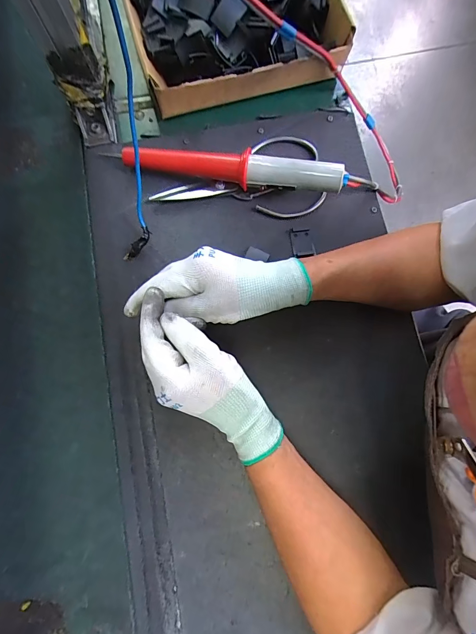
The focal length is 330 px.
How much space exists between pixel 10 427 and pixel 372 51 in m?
2.103

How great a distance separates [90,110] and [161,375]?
13.47 inches

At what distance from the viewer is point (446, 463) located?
0.243 meters

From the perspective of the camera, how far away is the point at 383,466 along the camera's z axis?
1.116ft

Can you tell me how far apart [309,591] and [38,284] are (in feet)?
1.336

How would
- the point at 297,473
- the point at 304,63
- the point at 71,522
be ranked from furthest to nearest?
the point at 304,63 > the point at 71,522 > the point at 297,473

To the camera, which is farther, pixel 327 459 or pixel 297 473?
pixel 327 459

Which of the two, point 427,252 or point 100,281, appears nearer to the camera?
point 427,252

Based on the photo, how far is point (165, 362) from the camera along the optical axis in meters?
0.278

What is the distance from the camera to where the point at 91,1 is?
1.548ft

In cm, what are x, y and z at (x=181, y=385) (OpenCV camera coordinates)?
(-4.7, 5.8, 27.4)

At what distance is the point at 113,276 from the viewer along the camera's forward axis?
0.377m

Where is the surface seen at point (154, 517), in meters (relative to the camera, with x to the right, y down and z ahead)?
(-0.083, 0.200, 0.327)

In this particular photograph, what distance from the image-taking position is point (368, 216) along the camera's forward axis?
39.8cm

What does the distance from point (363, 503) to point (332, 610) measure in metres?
0.103

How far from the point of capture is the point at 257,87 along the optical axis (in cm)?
40.1

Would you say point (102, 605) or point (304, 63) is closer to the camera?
point (102, 605)

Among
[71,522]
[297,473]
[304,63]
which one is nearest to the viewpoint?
[297,473]

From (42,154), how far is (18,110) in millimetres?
84

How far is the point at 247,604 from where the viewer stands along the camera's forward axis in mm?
316

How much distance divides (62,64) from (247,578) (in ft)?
1.836

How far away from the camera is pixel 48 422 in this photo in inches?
13.71

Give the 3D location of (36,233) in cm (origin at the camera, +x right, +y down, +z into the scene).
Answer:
(-24.1, -10.0, 39.4)
